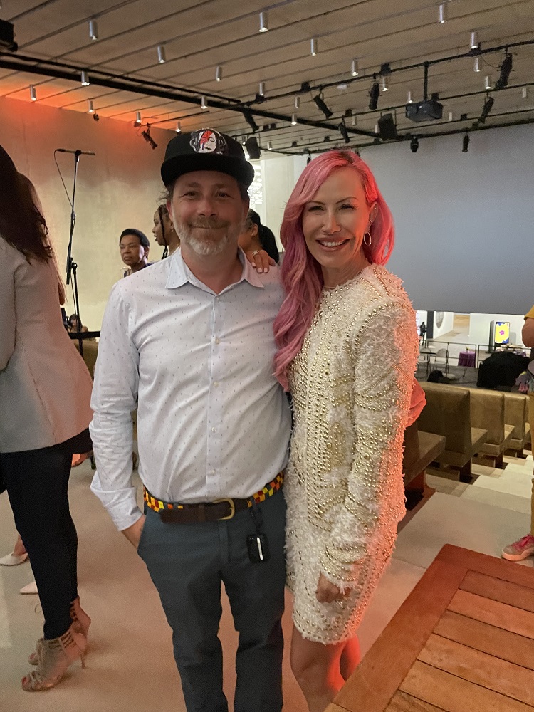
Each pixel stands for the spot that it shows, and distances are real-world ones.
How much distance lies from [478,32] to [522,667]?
539 centimetres

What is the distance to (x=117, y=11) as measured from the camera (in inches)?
166

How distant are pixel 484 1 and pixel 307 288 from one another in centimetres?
421

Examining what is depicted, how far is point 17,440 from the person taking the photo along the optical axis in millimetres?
1701

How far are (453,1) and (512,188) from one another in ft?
18.3

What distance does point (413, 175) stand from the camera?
995cm

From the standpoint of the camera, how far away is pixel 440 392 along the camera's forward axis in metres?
3.95

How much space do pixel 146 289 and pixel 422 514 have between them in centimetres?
241

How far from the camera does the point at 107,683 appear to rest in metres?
1.90

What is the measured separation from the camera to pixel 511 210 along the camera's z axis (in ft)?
29.8

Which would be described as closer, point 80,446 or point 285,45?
point 80,446

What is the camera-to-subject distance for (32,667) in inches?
78.1

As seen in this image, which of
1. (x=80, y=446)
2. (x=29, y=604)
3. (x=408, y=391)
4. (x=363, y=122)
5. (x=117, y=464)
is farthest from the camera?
(x=363, y=122)

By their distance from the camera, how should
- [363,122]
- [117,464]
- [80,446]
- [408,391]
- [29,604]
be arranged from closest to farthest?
[408,391] → [117,464] → [80,446] → [29,604] → [363,122]

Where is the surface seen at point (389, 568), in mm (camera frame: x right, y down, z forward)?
(597, 1034, 2557)

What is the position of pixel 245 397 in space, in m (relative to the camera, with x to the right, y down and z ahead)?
(-0.05, 0.10, 1.31)

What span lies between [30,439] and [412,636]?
127cm

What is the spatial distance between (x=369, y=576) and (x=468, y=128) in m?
9.64

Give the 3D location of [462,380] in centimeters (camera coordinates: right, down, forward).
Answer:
(366, 46, 985)

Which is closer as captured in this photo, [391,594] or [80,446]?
[80,446]

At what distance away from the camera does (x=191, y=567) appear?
135 centimetres

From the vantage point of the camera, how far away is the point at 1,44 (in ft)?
13.3

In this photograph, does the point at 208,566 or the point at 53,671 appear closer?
the point at 208,566
